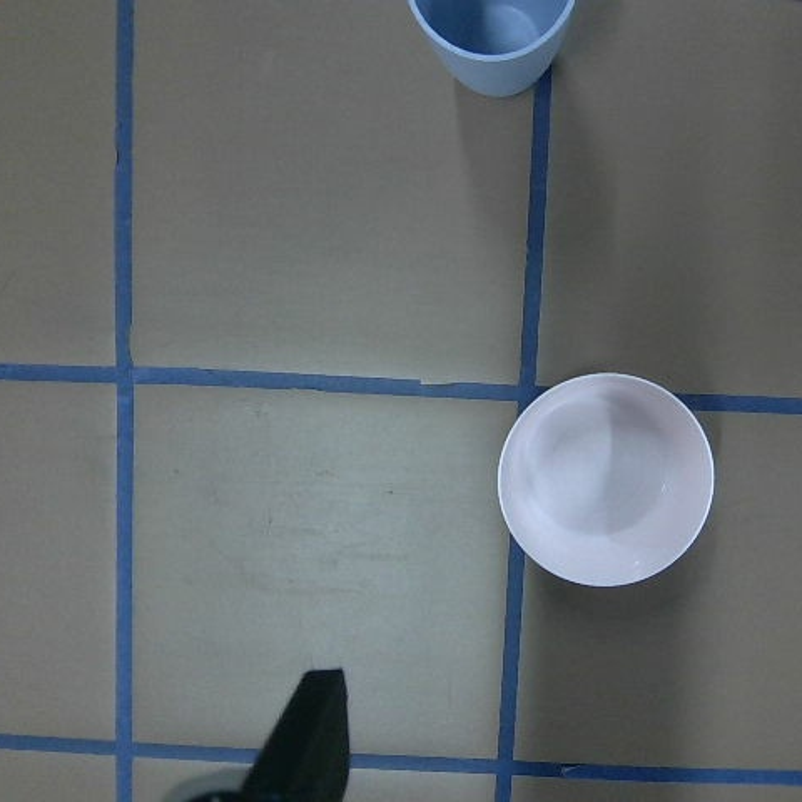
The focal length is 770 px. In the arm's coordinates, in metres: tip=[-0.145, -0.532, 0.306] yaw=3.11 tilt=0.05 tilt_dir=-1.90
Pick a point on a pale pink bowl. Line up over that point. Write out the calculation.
Pale pink bowl: at (604, 478)
Spot straight below the gripper: (534, 469)
Offset right in the image ≈ 0.041 m
Offset up in the image ≈ -0.007 m
Image right, in the arm's axes = (cos(yaw), sin(yaw)) = (cos(3.11), sin(3.11)) = (-1.000, 0.032)
Image up, in the arm's axes = (-sin(yaw), cos(yaw)) = (-0.032, -1.000)
Move = offset right × image right + offset up × image up = 0.041 × (-1.000, 0.032) + (-0.007) × (-0.032, -1.000) = (-0.041, 0.008) m
New position = tip + move = (-0.145, -0.532) + (-0.041, 0.008) = (-0.186, -0.524) m
Distance to move = √((-0.041)² + 0.008²) = 0.042 m
Lined up to begin with (within 0.02 m)? 0.042 ≥ 0.02, so no
